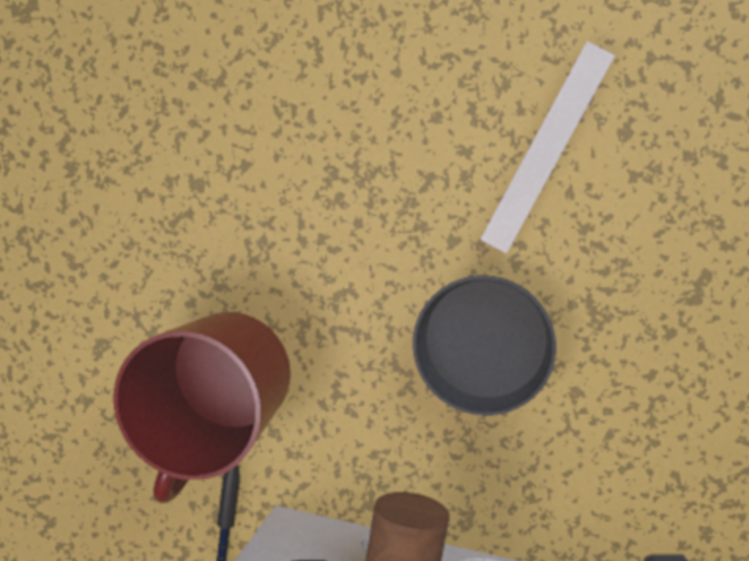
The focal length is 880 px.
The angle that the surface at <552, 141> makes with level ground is 0 degrees.
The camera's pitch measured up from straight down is 16 degrees.
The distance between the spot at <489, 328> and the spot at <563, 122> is 117 mm.
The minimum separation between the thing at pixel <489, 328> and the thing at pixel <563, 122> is 13 mm.
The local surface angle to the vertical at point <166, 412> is 4 degrees.
